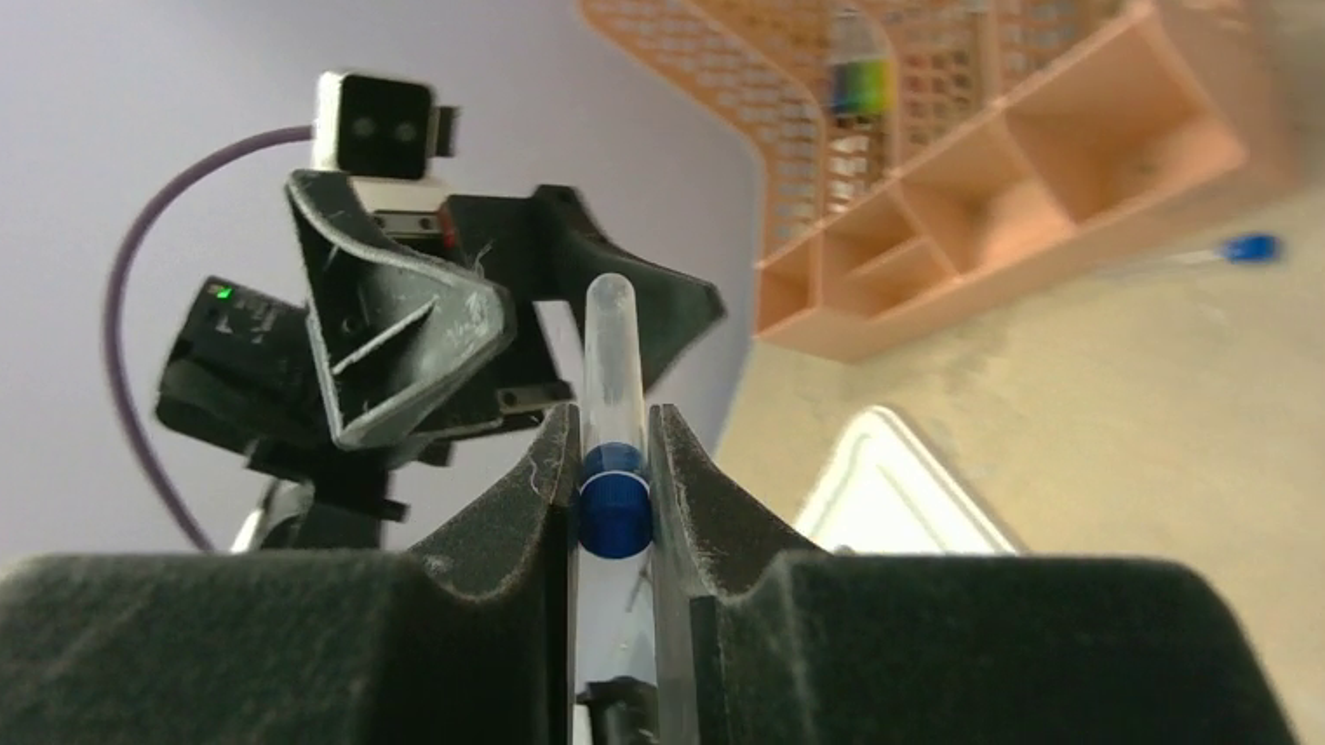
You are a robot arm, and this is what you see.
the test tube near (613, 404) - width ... 1 cm
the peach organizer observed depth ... 39 cm
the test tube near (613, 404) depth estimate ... 14 cm
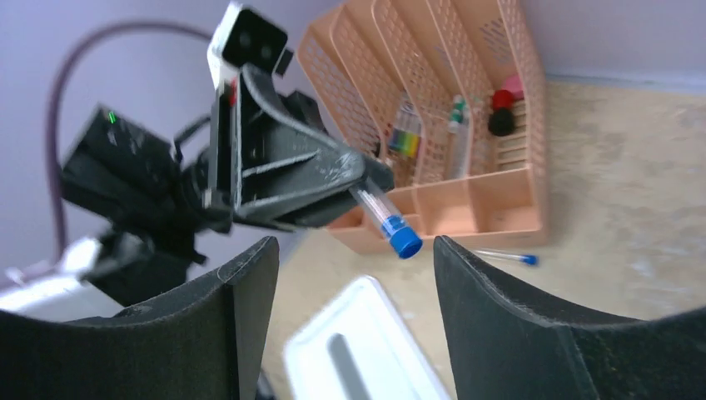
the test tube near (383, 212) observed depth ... 17 cm
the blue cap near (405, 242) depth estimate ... 16 cm
